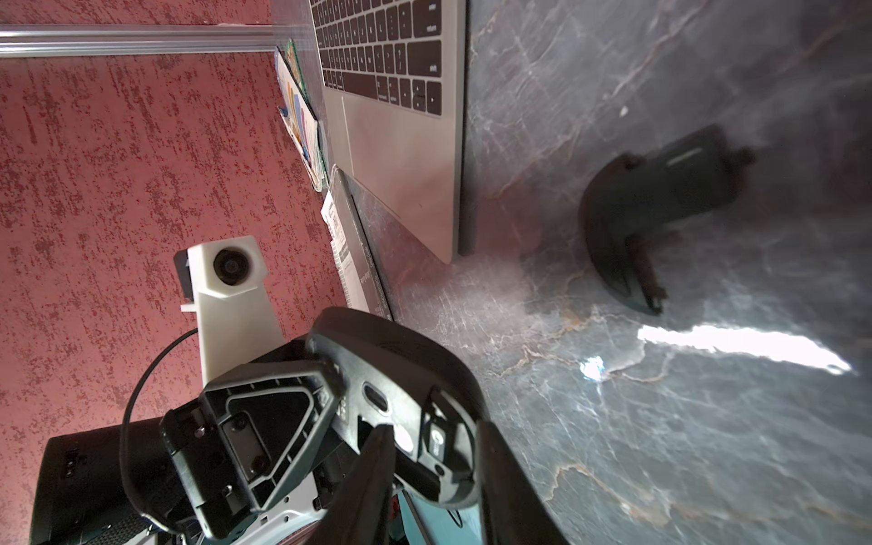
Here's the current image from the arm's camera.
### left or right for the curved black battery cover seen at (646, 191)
Right

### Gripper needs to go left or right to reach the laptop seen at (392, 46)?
Left

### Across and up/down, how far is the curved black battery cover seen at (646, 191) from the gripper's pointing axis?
Right 71mm / up 63mm

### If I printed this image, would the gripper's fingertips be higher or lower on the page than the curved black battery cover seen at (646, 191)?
Lower

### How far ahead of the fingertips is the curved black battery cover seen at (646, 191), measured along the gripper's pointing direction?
39mm

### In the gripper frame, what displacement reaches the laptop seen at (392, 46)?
Left 28mm / up 120mm / forward 190mm

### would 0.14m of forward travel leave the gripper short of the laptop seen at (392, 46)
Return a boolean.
True

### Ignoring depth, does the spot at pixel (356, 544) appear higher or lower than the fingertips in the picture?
Lower

